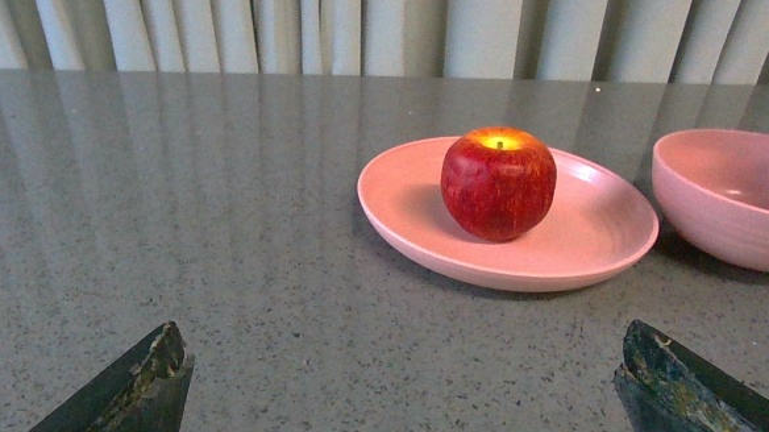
Question: lateral offset of the bowl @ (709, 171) from the gripper fingers, in metres? Digits only. Positive means right.
Answer: +0.258

Question: Can you tell which is nearer the fingertips, the apple or the plate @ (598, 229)?
Answer: apple

Question: would 0.2 m of forward travel leave the gripper short of the bowl
Answer: Yep.

